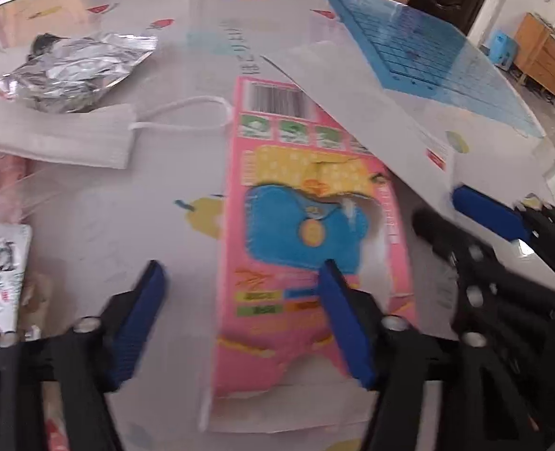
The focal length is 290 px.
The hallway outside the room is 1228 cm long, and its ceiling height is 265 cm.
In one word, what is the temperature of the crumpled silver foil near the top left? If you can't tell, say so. Unknown
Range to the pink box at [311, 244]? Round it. 0.12 meters
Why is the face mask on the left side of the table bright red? The face mask isn't bright red; it is white.
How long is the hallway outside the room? The hallway outside the room is 1228 cm long.
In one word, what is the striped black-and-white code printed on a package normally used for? Scanning
